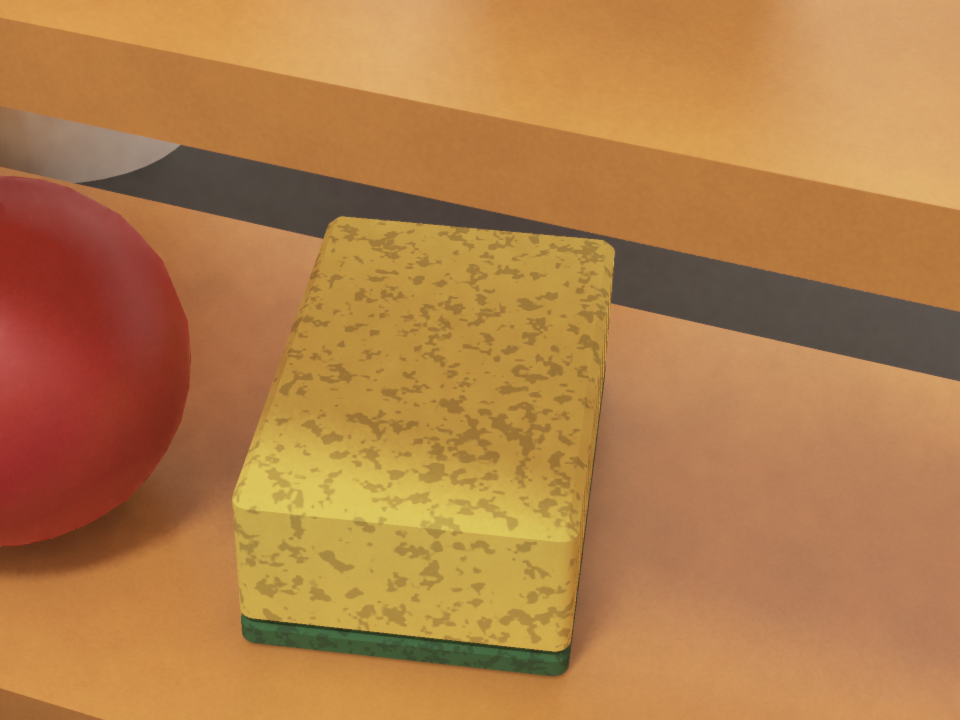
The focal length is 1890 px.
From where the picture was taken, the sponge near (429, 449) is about 0.37 metres away.
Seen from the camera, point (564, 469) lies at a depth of 0.37 metres.
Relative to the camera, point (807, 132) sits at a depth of 0.25 metres.
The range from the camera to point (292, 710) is 0.37 metres.
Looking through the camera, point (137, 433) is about 0.38 metres away.
